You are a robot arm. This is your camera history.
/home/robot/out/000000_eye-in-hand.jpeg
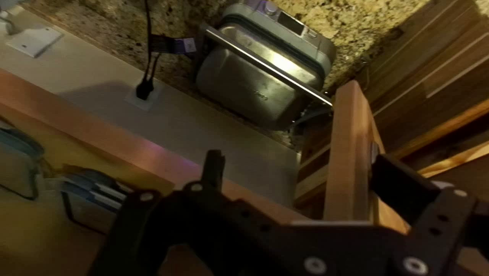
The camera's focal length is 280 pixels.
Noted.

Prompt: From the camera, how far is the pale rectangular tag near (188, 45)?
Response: ~73.9 centimeters

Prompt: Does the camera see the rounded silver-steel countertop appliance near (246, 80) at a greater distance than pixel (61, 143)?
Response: yes

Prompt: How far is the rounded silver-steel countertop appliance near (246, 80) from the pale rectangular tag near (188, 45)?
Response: ~19.6 centimeters

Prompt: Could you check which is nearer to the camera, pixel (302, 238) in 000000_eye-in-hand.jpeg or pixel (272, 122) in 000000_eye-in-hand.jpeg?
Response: pixel (302, 238) in 000000_eye-in-hand.jpeg

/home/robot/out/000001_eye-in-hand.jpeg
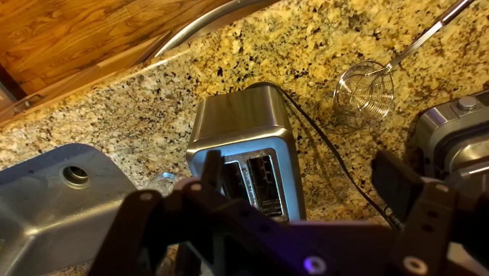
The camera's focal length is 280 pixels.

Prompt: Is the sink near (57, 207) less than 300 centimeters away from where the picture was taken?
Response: yes

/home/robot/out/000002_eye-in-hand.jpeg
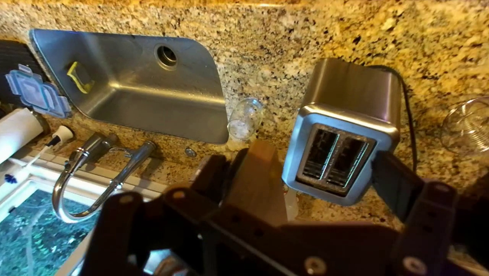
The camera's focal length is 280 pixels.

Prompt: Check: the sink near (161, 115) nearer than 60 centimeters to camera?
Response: no

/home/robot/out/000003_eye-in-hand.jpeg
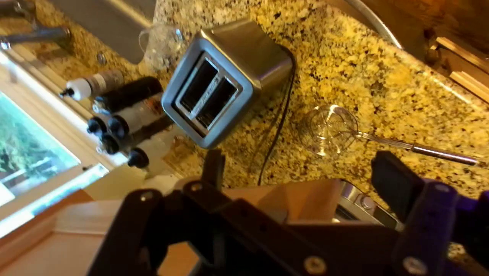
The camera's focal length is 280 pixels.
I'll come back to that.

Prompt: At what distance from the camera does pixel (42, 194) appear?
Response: ~81.9 centimeters

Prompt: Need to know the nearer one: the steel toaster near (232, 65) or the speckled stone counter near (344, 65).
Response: the steel toaster

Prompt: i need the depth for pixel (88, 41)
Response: ~105.0 centimeters

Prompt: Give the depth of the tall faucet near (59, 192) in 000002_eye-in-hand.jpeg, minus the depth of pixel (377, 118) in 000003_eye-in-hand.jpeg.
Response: 16.5 centimeters

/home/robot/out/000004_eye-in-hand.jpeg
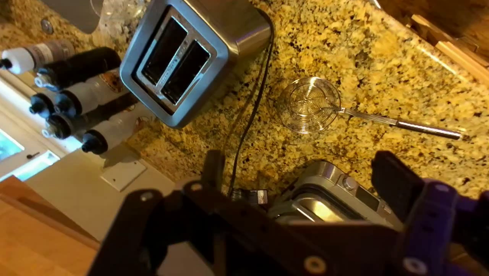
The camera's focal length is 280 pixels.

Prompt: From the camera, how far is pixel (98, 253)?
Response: ~8.1 centimeters

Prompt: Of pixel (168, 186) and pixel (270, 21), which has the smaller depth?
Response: pixel (270, 21)

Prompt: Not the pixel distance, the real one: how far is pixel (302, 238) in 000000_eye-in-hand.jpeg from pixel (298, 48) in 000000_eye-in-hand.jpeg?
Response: ~63.4 centimeters

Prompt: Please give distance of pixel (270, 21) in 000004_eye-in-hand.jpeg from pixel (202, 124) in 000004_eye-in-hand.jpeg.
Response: ~36.2 centimeters

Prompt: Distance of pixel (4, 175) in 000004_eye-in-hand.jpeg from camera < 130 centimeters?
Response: yes

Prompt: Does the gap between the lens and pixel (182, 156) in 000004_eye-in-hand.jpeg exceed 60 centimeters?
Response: yes

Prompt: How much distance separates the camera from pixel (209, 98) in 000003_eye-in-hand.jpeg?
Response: ~63.7 centimeters

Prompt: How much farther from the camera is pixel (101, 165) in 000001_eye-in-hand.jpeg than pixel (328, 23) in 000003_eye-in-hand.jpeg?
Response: 43.4 centimeters

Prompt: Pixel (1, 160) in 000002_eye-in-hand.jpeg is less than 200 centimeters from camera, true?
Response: yes

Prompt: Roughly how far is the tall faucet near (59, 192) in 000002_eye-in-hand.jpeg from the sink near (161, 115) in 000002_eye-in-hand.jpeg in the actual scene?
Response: ~48.9 centimeters

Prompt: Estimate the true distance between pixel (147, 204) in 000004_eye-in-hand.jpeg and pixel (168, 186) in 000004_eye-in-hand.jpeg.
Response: ~77.3 centimeters

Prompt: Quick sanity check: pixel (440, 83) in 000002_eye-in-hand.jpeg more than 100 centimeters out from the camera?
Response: no

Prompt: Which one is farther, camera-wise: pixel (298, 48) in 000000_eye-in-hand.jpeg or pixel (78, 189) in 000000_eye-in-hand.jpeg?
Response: pixel (298, 48) in 000000_eye-in-hand.jpeg

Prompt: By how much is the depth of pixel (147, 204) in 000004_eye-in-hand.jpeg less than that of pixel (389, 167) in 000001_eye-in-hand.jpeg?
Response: 4.0 centimeters

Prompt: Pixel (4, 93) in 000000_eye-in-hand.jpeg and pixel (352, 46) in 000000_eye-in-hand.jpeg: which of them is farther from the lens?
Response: pixel (352, 46) in 000000_eye-in-hand.jpeg

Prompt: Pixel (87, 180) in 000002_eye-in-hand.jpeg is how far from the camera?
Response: ~116.3 centimeters

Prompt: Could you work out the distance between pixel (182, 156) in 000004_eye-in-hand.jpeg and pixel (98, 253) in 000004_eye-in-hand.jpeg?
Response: ~85.6 centimeters

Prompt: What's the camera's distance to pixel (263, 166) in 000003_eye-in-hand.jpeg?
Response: ~89.4 centimeters

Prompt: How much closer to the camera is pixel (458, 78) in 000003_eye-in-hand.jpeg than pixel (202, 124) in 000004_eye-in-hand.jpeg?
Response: 24.9 centimeters

